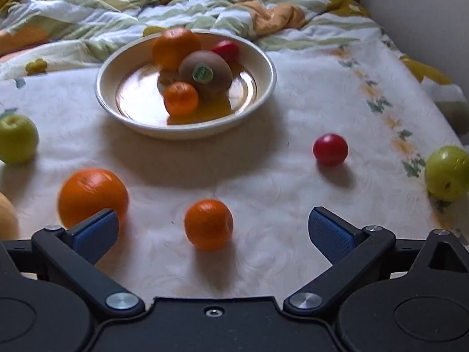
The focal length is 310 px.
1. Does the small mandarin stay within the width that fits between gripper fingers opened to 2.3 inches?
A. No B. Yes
B
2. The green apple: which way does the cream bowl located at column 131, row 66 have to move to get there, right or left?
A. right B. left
B
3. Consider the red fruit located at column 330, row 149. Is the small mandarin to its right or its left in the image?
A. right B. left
B
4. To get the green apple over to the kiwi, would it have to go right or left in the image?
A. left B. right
B
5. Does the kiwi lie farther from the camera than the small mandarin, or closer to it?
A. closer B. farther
B
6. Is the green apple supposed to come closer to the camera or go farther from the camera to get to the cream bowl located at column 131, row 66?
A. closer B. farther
B
